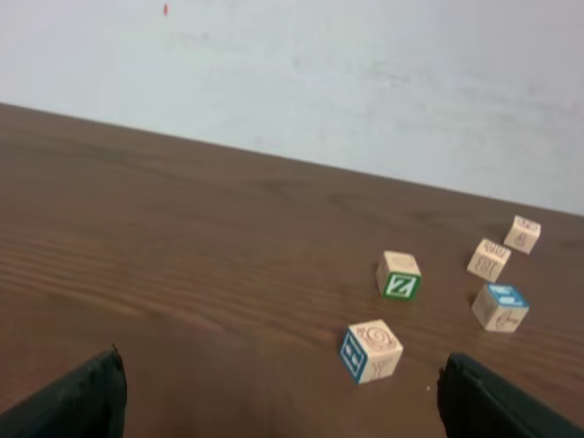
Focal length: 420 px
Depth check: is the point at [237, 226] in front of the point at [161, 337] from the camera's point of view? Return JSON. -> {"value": false}
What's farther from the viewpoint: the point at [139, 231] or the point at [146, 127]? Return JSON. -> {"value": "point at [146, 127]"}
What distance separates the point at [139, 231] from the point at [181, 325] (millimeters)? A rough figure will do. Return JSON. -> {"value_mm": 130}
